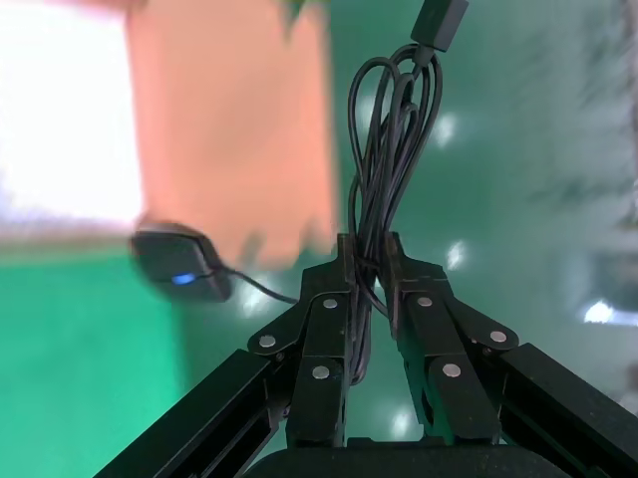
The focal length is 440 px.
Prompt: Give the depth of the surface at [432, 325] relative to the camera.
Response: I'd say 102 mm.

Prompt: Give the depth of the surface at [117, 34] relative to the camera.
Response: I'd say 423 mm.

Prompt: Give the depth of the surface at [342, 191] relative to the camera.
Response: I'd say 567 mm.

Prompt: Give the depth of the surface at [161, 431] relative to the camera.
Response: I'd say 78 mm.

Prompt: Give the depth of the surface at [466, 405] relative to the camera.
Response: I'd say 78 mm.

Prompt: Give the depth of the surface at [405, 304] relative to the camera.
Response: I'd say 114 mm.

